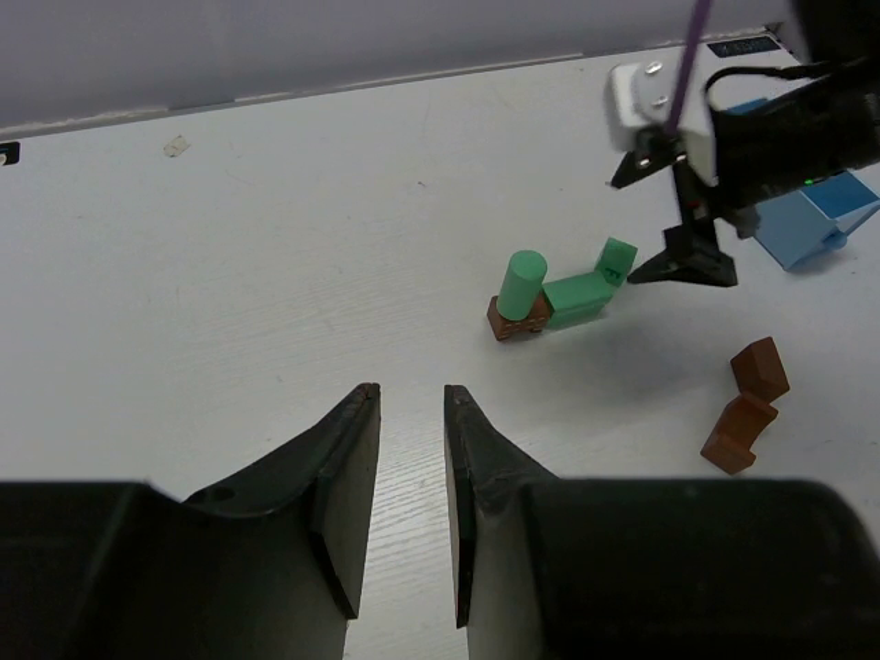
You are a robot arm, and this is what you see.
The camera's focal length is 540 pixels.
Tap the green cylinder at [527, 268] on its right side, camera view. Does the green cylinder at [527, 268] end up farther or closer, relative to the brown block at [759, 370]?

farther

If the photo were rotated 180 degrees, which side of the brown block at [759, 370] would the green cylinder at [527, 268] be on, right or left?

right

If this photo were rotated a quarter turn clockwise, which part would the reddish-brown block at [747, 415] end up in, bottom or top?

bottom

